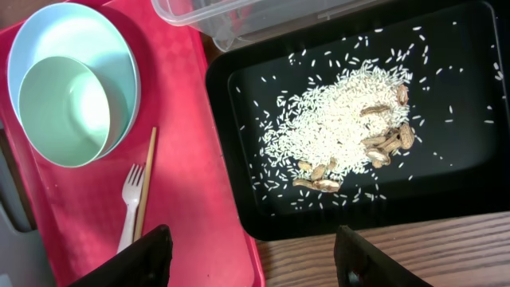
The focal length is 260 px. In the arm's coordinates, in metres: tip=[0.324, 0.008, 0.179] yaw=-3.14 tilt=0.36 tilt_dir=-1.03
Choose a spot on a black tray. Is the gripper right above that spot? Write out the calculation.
Black tray: pixel (457, 186)
Going straight down, the gripper lands at: (287, 155)
Offset right in the image ~ 0.164 m
Offset up in the image ~ -0.023 m
Image right, in the arm's axes = (cos(yaw), sin(yaw)) = (cos(-3.14), sin(-3.14)) = (-1.000, -0.002)
Image up, in the arm's axes = (-sin(yaw), cos(yaw)) = (0.002, -1.000)
Move = offset right * image right + offset up * image up = 0.164 * (-1.000, -0.002) + (-0.023) * (0.002, -1.000) = (-0.164, 0.023) m
New position = tip + move = (0.324, 0.008) + (-0.164, 0.023) = (0.160, 0.031) m
Length of the move = sqrt((-0.164)**2 + 0.023**2) = 0.166 m
Lined up (within 0.02 m)? 0.166 >= 0.02, so no
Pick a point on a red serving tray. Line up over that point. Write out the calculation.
Red serving tray: pixel (78, 206)
Going straight down, the gripper lands at: (287, 155)
Offset right in the image ~ -0.279 m
Offset up in the image ~ -0.084 m
Image right, in the arm's axes = (cos(yaw), sin(yaw)) = (cos(-3.14), sin(-3.14)) = (-1.000, -0.002)
Image up, in the arm's axes = (-sin(yaw), cos(yaw)) = (0.002, -1.000)
Move = offset right * image right + offset up * image up = -0.279 * (-1.000, -0.002) + (-0.084) * (0.002, -1.000) = (0.279, 0.085) m
New position = tip + move = (0.324, 0.008) + (0.279, 0.085) = (0.603, 0.093) m
Length of the move = sqrt(0.279**2 + 0.085**2) = 0.292 m
Lined up before the move (within 0.02 m)? 0.292 >= 0.02, so no
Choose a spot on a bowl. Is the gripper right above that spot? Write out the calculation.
Bowl: pixel (73, 124)
Going straight down, the gripper lands at: (287, 155)
Offset right in the image ~ -0.268 m
Offset up in the image ~ 0.028 m
Image right, in the arm's axes = (cos(yaw), sin(yaw)) = (cos(-3.14), sin(-3.14)) = (-1.000, -0.002)
Image up, in the arm's axes = (-sin(yaw), cos(yaw)) = (0.002, -1.000)
Move = offset right * image right + offset up * image up = -0.268 * (-1.000, -0.002) + 0.028 * (0.002, -1.000) = (0.268, -0.027) m
New position = tip + move = (0.324, 0.008) + (0.268, -0.027) = (0.592, -0.019) m
Length of the move = sqrt(0.268**2 + (-0.027)**2) = 0.269 m
Lined up (within 0.02 m)? 0.269 >= 0.02, so no
